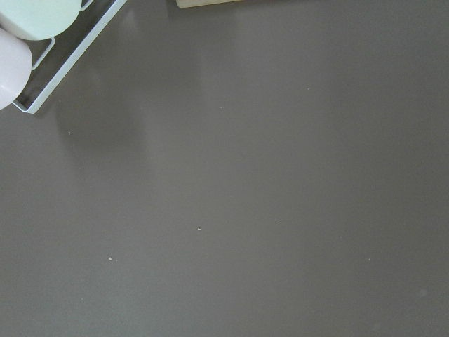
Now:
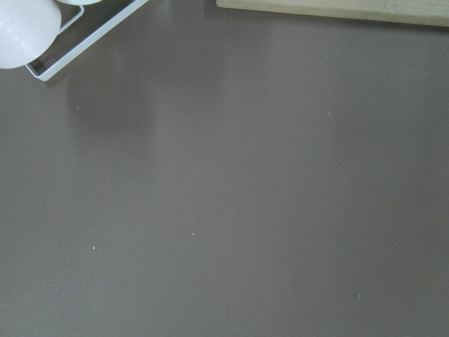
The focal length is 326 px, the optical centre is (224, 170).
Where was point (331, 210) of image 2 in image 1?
[326, 183]
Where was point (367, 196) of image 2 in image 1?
[360, 163]
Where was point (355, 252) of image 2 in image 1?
[357, 219]
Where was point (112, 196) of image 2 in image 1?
[117, 208]
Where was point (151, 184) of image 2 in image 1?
[150, 190]
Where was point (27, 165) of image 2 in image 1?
[34, 194]
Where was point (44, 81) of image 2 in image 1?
[33, 114]
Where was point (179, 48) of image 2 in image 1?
[151, 56]
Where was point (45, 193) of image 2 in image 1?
[55, 216]
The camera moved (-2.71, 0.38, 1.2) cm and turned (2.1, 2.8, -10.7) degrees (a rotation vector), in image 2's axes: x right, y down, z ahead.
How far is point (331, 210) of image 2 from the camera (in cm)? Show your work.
Match in image 1: (326, 183)
Lens distortion: small
Corrected for the turn = (326, 183) rotated by (-2.1, -2.8, 10.7) degrees = (304, 212)
Parallax in x = 304 − 331 = -27 px
Pixels from centre = 304 − 224 = 80 px
Depth = (focal length × move right − pixels from centre × move ahead) / parallax = (326 × (-2.71) − 80 × 1.2) / (-27) = (-883.46 − 96) / (-27) = -979.46 / (-27) = 36.3 cm
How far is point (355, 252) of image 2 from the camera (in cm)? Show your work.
Match in image 1: (357, 219)
Lens distortion: small
Corrected for the turn = (357, 219) rotated by (-2.1, -2.8, 10.7) degrees = (327, 252)
Parallax in x = 327 − 355 = -28 px
Pixels from centre = 327 − 224 = 103 px
Depth = (focal length × move right − pixels from centre × move ahead) / parallax = (326 × (-2.71) − 103 × 1.2) / (-28) = (-883.46 − 123.6) / (-28) = -1007.06 / (-28) = 36.0 cm
